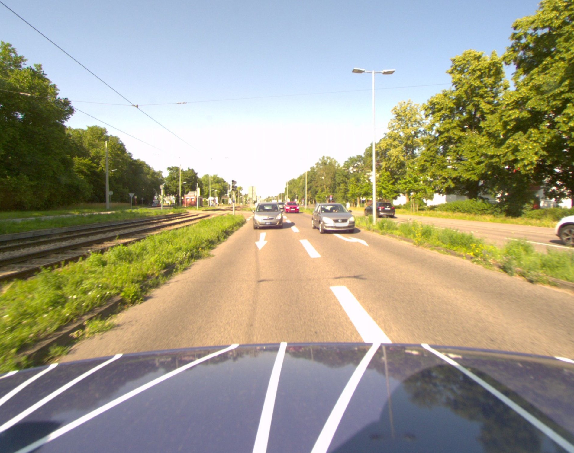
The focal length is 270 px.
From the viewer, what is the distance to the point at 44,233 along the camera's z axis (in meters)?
12.4

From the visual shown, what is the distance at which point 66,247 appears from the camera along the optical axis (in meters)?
9.75

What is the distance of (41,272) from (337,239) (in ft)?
31.1

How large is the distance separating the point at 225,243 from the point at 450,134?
2966 centimetres

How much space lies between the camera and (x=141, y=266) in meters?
6.27

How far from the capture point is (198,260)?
26.8 ft

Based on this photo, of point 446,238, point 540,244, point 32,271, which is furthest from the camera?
point 540,244

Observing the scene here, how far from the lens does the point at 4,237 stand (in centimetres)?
1087

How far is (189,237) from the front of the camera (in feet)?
35.9

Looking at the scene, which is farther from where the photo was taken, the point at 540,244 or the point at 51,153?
the point at 51,153

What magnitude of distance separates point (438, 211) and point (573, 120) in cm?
1302

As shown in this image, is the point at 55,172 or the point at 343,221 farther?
the point at 55,172

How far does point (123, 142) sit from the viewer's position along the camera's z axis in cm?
7607

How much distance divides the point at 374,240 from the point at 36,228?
15.4 meters

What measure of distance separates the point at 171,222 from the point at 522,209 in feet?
92.6

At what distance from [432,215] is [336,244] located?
67.7 ft

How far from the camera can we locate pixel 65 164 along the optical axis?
152 ft

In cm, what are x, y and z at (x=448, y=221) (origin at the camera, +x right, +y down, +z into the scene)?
(1257, -46, 2149)

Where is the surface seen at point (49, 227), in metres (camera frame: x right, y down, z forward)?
(-11.98, 0.03, 13.84)

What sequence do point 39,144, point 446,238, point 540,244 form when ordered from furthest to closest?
point 39,144
point 540,244
point 446,238

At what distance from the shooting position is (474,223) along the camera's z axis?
1918 centimetres

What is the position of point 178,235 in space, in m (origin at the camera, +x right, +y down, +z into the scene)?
(-4.12, 0.33, 10.45)

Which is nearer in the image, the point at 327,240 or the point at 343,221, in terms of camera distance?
the point at 327,240
